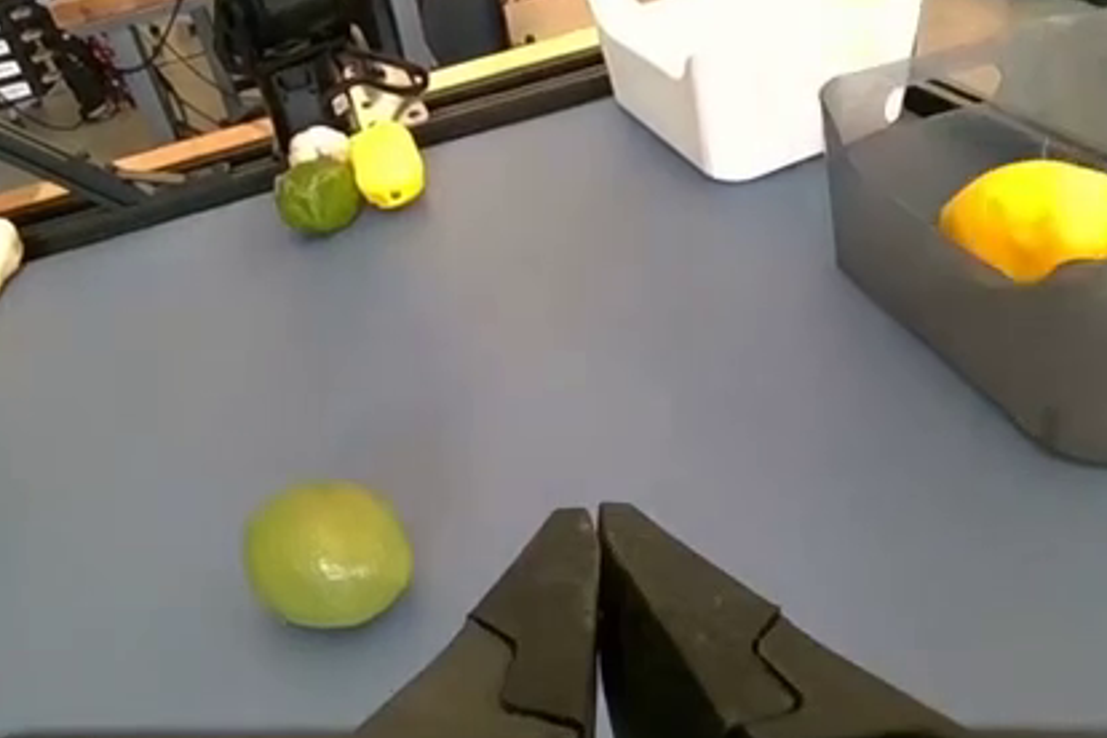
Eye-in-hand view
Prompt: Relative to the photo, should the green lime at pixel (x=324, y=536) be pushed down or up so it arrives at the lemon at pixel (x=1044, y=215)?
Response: Up

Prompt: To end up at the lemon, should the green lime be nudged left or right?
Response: Right

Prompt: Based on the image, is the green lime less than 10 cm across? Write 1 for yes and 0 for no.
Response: 1

